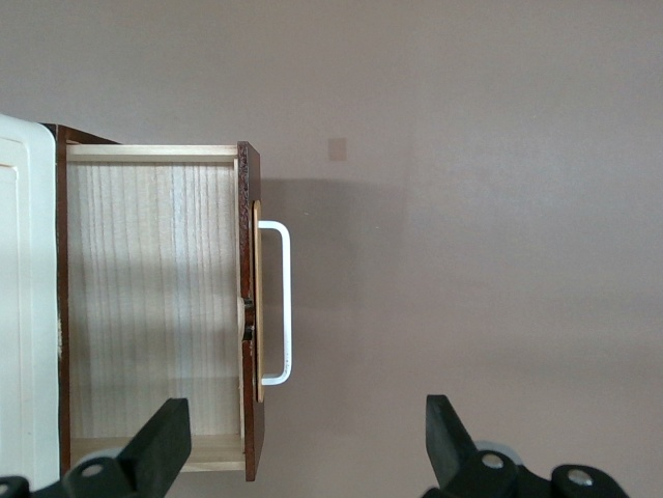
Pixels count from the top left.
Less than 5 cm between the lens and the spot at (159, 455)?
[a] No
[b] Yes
a
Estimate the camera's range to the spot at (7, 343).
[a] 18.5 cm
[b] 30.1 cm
b
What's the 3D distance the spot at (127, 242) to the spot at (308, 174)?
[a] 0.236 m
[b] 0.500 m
a
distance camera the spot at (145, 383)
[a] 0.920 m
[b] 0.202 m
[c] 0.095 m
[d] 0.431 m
d
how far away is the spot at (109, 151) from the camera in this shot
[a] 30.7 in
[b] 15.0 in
b
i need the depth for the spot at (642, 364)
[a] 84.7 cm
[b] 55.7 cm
b
